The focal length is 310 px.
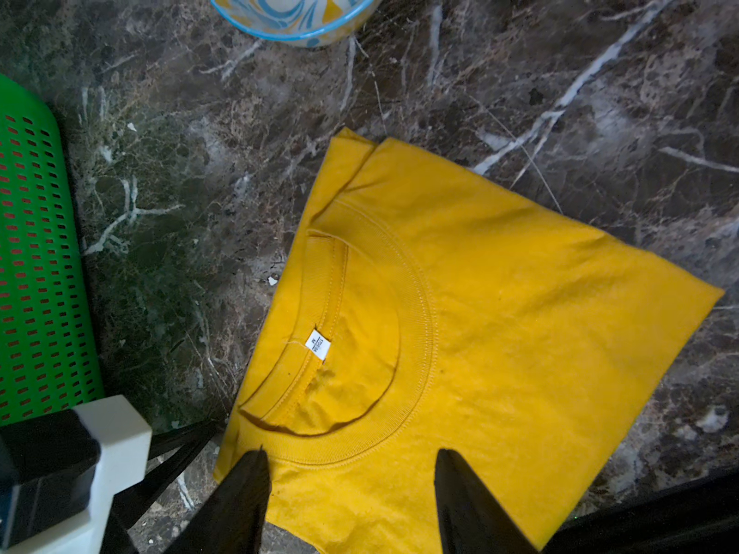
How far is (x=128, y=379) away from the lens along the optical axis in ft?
0.823

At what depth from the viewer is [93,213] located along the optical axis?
24.0 centimetres

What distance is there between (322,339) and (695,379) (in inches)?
8.71

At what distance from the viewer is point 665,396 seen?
0.196 m

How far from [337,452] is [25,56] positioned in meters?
0.382

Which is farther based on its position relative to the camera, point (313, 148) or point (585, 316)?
point (313, 148)

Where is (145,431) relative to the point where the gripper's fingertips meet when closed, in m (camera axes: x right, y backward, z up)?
(-0.102, -0.046, -0.017)

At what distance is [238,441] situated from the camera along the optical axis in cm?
22.4

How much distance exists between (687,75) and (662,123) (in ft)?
0.079

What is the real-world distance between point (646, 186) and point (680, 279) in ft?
0.166

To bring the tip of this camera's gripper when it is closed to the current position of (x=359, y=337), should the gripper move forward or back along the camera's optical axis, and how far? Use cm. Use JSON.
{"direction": "forward", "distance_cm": 11.0}

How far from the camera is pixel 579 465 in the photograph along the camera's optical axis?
0.192 meters

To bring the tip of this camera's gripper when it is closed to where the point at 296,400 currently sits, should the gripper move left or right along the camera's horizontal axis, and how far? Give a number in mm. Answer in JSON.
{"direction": "left", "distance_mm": 45}

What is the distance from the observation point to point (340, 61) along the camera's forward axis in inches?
8.08

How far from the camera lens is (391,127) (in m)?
0.204

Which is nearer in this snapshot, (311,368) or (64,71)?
(311,368)

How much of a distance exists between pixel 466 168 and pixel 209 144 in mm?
181

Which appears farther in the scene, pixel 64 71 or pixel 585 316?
pixel 64 71

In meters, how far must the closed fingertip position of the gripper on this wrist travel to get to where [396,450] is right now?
0.128

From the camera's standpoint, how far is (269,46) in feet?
0.689

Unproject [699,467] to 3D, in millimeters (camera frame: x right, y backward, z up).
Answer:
(195, -198, -106)

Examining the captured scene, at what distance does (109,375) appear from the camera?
0.831 feet

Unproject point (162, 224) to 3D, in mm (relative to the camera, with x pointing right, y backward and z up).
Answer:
(-163, -233, 38)

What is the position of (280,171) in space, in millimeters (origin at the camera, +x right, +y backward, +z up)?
(-64, -217, 69)

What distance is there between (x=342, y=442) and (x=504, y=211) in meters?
0.173
